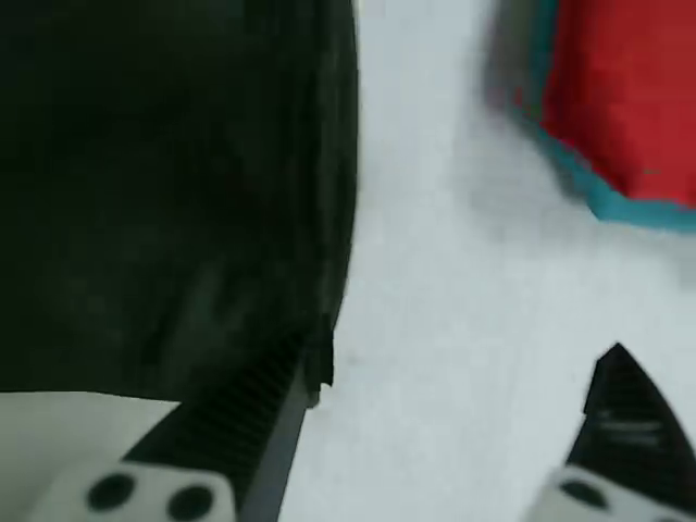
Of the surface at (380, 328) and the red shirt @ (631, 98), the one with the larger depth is the surface at (380, 328).
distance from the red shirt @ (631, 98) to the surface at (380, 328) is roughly 12.2 cm
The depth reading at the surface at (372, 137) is 19.1 cm.
